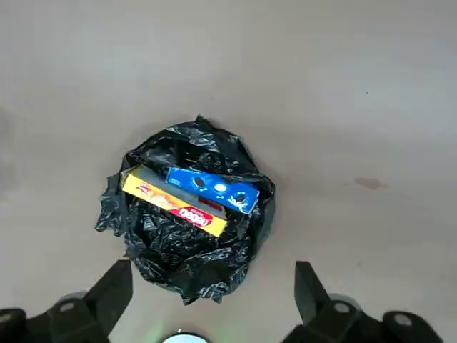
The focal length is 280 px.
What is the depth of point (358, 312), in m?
0.095
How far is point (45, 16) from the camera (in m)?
0.493
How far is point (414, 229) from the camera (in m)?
0.643
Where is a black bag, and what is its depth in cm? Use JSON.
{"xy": [187, 261], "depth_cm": 61.8}
